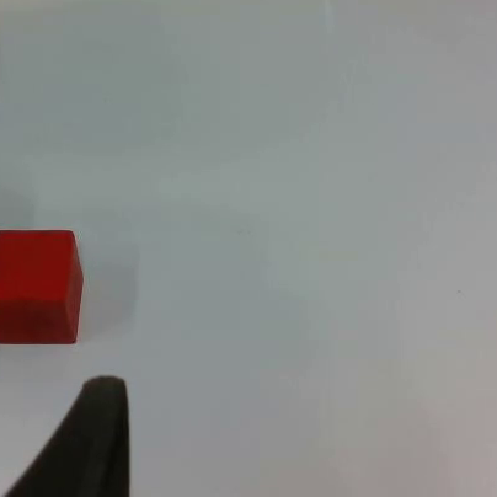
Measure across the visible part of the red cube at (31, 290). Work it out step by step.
Actual size ≈ 6.6 cm
Opposite edges: (31, 231), (31, 342)
Size in pixels = 342 - 231 = 111 px
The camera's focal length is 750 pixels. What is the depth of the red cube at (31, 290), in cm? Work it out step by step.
Depth = focal length · actual size / size in pixels = 750 · 6.6 / 111 = 44.6 cm
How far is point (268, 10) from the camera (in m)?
0.648
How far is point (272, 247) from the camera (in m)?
0.485
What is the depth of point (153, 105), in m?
0.576
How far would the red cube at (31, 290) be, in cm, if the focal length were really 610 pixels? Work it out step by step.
Depth = focal length · actual size / size in pixels = 610 · 6.6 / 111 = 36.3 cm
